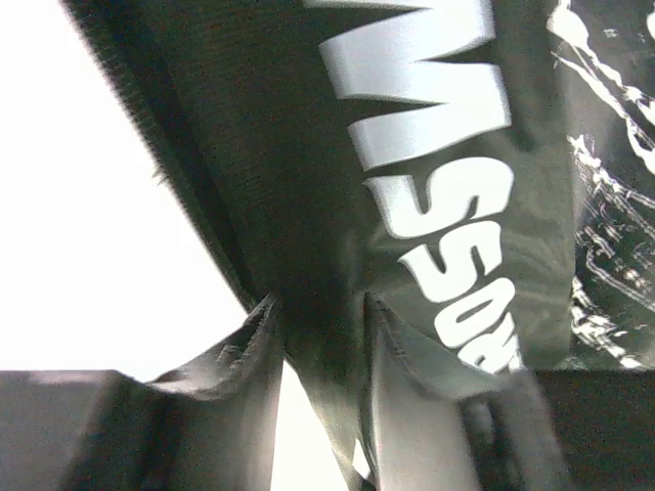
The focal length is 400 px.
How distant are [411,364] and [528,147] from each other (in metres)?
0.161

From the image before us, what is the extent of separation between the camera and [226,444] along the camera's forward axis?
0.236 feet

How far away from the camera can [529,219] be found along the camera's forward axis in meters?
0.214

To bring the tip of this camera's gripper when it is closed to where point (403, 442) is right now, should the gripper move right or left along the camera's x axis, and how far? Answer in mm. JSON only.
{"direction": "right", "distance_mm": 18}

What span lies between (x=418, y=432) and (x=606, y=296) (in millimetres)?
286

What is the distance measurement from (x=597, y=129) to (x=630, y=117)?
0.061ft

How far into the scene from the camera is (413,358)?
0.086 m

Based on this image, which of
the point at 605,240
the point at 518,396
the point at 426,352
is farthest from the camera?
the point at 605,240

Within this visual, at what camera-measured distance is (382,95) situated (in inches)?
5.52

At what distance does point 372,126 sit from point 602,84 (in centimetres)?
12.3

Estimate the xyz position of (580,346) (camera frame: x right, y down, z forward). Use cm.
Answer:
(23.4, 9.1, 37.3)

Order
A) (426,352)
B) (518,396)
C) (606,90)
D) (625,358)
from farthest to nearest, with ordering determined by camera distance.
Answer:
1. (625,358)
2. (606,90)
3. (426,352)
4. (518,396)

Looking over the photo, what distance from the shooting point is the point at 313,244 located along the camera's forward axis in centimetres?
14.7

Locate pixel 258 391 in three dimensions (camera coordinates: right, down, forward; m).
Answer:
(-0.019, 0.036, 0.102)

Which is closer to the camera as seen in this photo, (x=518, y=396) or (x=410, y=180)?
(x=518, y=396)

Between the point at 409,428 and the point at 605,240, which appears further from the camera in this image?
the point at 605,240

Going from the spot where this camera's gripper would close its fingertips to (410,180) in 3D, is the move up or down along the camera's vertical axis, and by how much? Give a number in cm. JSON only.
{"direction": "up", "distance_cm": 4.8}

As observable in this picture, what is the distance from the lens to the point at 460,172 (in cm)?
17.7

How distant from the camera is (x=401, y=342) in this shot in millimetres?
96

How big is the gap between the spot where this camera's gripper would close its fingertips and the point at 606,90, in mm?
164

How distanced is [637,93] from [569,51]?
0.115 feet

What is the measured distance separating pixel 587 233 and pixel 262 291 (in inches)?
8.96

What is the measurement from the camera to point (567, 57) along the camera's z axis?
0.616 feet

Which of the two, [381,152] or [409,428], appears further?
[381,152]

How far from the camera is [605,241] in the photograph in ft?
0.831

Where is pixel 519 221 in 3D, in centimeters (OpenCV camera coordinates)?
(9.9, -1.5, 21.0)

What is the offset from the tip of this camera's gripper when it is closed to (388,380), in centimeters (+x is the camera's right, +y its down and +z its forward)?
(1.7, 1.5, -4.3)
